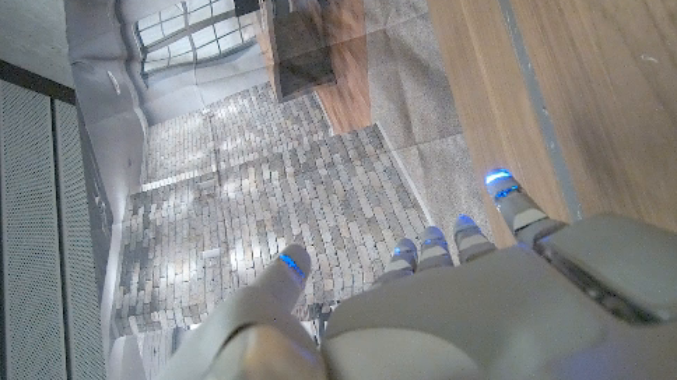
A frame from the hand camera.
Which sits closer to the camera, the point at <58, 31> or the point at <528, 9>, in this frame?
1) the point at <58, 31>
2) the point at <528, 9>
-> 2
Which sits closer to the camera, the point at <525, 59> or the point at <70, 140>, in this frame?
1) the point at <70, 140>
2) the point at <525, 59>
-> 2
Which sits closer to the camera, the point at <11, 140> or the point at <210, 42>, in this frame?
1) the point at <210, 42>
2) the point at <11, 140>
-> 1
